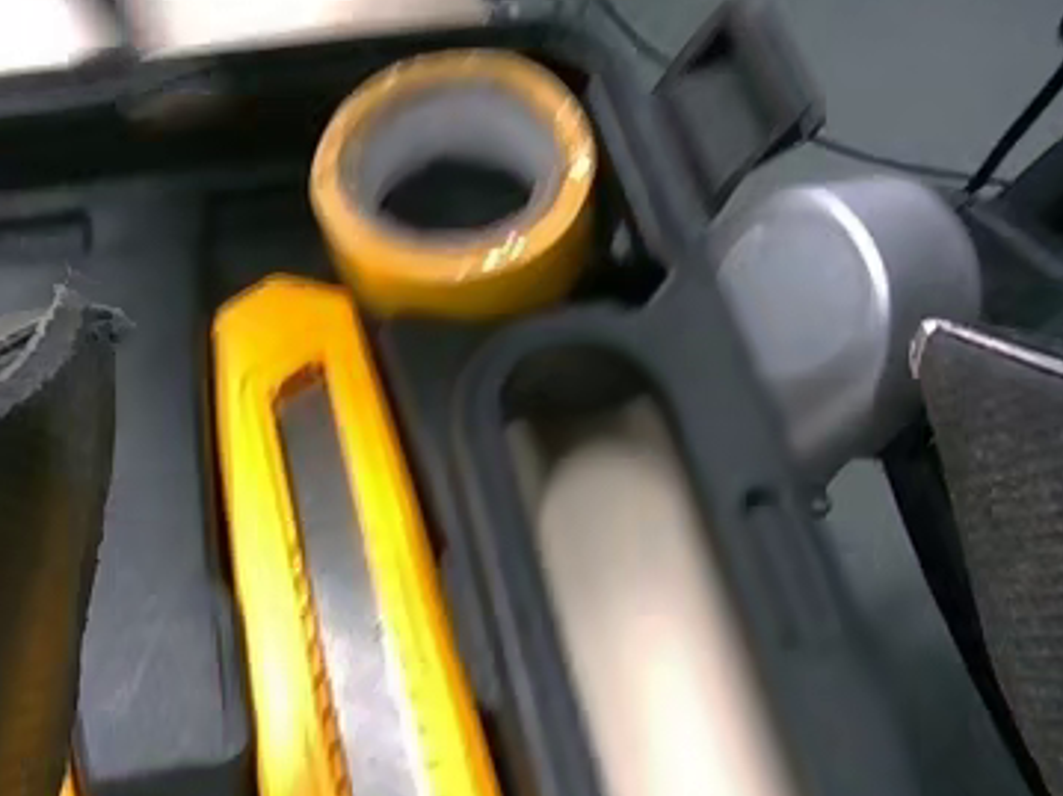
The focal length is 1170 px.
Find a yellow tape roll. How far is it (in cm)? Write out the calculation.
Position in the image: (451, 108)
Opposite edges: (312, 184), (590, 184)
Span in the image = 590 − 312 = 278 px
Actual span ≈ 4.9 cm
Depth = focal length × actual span / span in the image = 1170 × 4.9 / 278 = 20.6 cm
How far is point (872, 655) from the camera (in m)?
0.159
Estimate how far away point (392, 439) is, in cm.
18.3
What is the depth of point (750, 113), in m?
0.212
